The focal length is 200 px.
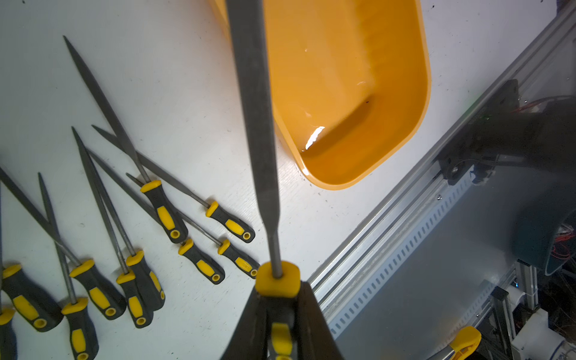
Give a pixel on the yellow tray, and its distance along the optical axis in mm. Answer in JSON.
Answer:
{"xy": [423, 93], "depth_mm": 209}

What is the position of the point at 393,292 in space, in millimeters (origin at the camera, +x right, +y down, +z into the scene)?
(204, 203, 376)

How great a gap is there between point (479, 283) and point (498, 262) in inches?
2.96

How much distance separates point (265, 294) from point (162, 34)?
0.669 feet

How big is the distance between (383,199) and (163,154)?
0.300 meters

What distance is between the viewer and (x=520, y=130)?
29.6cm

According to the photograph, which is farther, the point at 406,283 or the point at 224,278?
the point at 406,283

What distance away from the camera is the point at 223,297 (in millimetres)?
250

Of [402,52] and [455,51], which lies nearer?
[402,52]

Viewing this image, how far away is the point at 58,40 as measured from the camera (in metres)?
0.148

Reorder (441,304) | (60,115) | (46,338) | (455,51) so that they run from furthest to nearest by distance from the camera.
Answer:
(441,304), (455,51), (46,338), (60,115)

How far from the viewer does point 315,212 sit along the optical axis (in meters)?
0.270

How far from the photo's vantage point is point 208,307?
0.246m

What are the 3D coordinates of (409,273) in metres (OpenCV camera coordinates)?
(0.235, 0.169, 0.380)

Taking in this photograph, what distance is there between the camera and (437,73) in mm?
293

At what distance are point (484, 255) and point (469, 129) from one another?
332 millimetres

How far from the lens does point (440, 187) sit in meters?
0.355

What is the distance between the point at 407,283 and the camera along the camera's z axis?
38.6 cm
